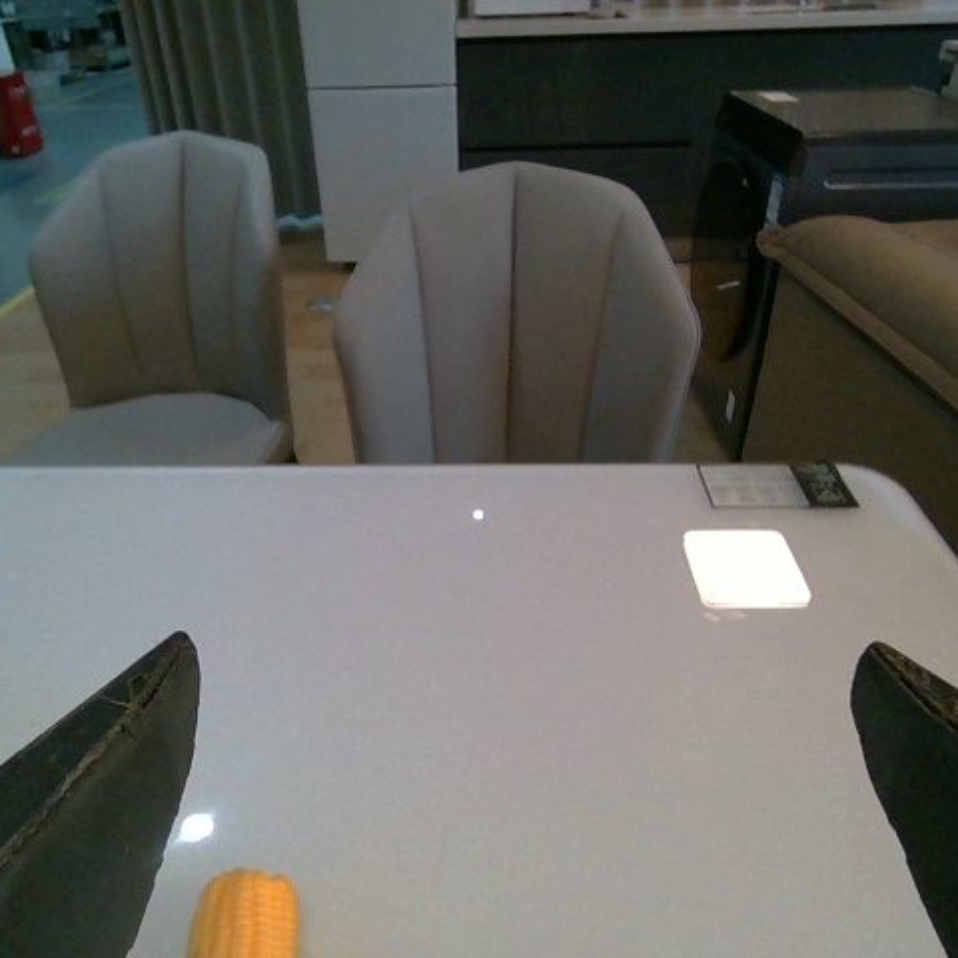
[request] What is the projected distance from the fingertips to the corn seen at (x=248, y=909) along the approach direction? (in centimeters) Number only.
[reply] 14
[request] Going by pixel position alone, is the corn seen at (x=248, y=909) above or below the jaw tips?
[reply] below
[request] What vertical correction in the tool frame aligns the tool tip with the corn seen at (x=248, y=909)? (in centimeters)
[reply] 28 down
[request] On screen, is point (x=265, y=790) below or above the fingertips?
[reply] below
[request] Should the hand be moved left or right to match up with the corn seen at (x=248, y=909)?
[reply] left
